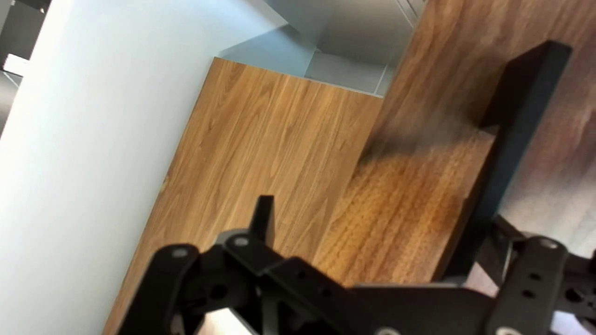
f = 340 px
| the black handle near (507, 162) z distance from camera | 14 cm |
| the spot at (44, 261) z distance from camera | 75 cm |
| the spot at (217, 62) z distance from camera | 85 cm |
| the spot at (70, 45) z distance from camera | 66 cm |
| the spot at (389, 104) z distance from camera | 19 cm |
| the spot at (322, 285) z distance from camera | 9 cm |
